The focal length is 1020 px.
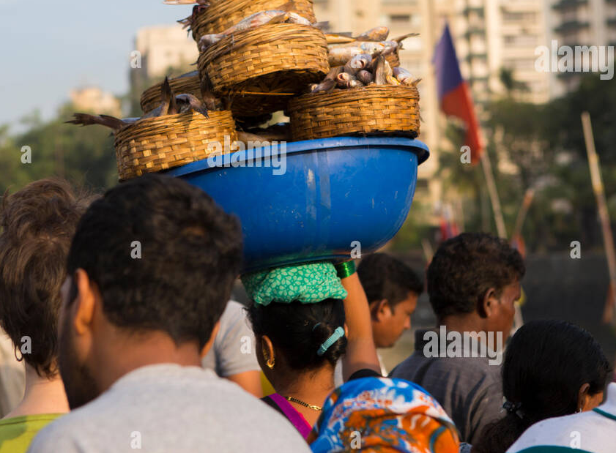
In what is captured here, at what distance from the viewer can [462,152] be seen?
7016 millimetres

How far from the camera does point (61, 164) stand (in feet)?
216

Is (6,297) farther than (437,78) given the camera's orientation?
No

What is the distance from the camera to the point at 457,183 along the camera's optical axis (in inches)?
1890

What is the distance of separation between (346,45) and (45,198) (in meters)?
1.03

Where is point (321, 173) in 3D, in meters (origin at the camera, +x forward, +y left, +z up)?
(2.74, -0.04, 0.14)

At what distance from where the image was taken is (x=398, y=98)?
287 cm

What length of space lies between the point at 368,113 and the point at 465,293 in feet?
4.81

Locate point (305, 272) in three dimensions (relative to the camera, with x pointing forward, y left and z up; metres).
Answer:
(2.94, 0.01, -0.13)

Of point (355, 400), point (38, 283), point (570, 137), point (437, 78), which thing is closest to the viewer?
point (355, 400)

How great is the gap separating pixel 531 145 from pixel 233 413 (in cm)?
5291

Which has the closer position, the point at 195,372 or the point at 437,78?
the point at 195,372

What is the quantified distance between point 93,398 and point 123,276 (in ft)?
0.82

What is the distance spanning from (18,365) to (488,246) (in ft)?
8.53

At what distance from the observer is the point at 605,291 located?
37.7m

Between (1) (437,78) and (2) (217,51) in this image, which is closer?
(2) (217,51)

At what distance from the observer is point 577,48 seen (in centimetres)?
1027

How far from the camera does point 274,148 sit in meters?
2.72

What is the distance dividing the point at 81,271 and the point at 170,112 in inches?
47.3

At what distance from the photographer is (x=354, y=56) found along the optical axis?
3013 millimetres

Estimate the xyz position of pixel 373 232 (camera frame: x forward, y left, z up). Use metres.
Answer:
(2.88, -0.18, -0.02)

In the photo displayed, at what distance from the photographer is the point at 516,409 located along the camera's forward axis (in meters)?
3.04

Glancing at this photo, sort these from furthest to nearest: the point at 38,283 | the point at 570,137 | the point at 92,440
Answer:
the point at 570,137
the point at 38,283
the point at 92,440
